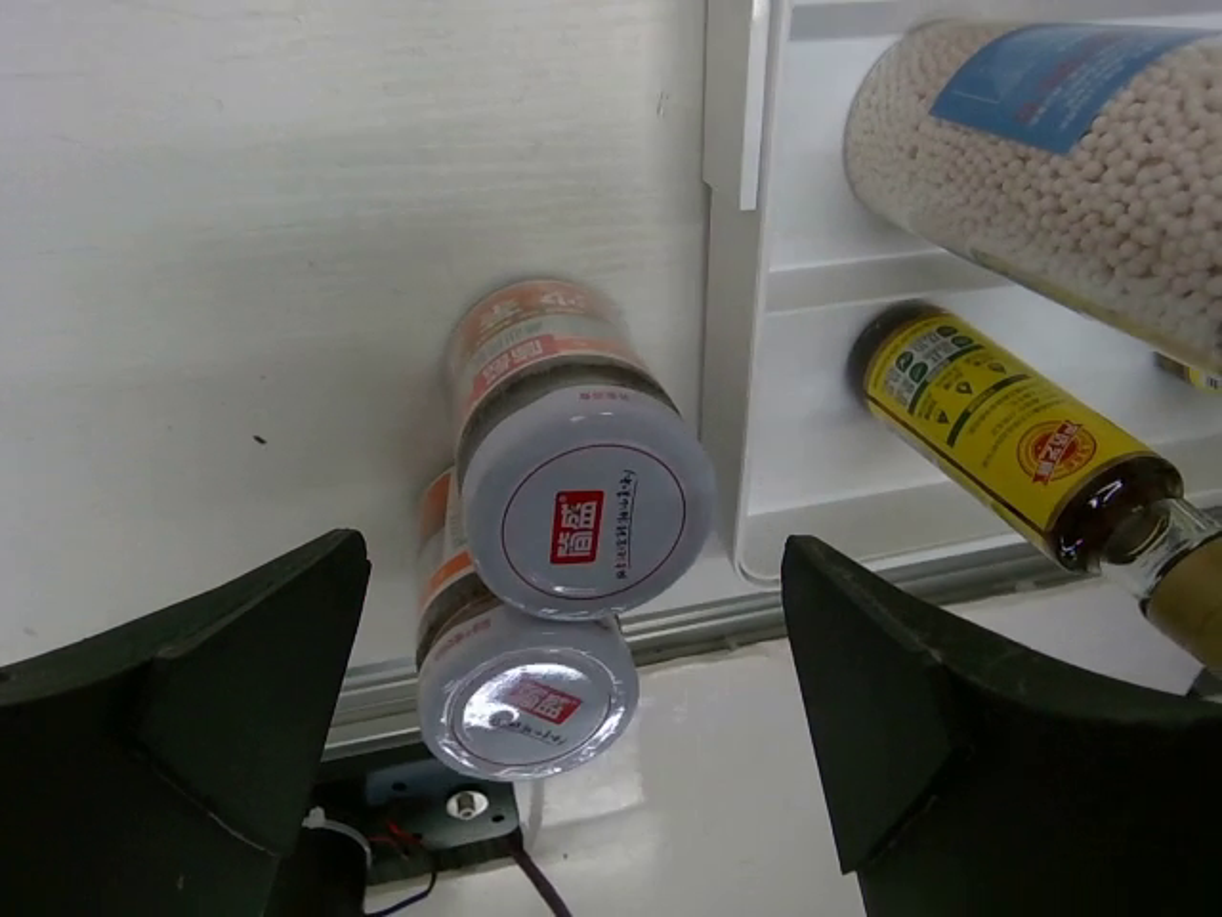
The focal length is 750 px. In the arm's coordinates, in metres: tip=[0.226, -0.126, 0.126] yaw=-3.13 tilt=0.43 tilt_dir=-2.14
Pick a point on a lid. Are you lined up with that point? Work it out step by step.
Lid: at (587, 488)
Going straight down, the gripper lands at: (548, 490)
Offset right in the picture ≈ 0.008 m
Offset up in the picture ≈ -0.001 m
Picture right, in the arm's axes = (cos(yaw), sin(yaw)) = (cos(-3.13), sin(-3.13)) = (-1.000, -0.012)
Picture up, in the arm's axes = (-sin(yaw), cos(yaw)) = (0.012, -1.000)
Move = offset right · picture right + offset up · picture up = 0.008 · (-1.000, -0.012) + (-0.001) · (0.012, -1.000) = (-0.008, 0.001) m
Target = tip + move = (0.226, -0.126) + (-0.008, 0.001) = (0.218, -0.125) m
Distance to move = √((-0.008)² + 0.001²) = 0.008 m
Lined up (within 0.02 m)? 0.008 < 0.02, so yes
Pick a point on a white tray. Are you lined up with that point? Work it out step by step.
White tray: at (804, 266)
Going straight down, the gripper lands at: (548, 490)
Offset right in the picture ≈ 0.102 m
Offset up in the picture ≈ 0.021 m
Picture right, in the arm's axes = (cos(yaw), sin(yaw)) = (cos(-3.13), sin(-3.13)) = (-1.000, -0.012)
Picture up, in the arm's axes = (-sin(yaw), cos(yaw)) = (0.012, -1.000)
Move = offset right · picture right + offset up · picture up = 0.102 · (-1.000, -0.012) + 0.021 · (0.012, -1.000) = (-0.102, -0.022) m
Target = tip + move = (0.226, -0.126) + (-0.102, -0.022) = (0.124, -0.148) m
Distance to move = √((-0.102)² + (-0.022)²) = 0.104 m
Lined up (within 0.02 m)? 0.104 ≥ 0.02, so no
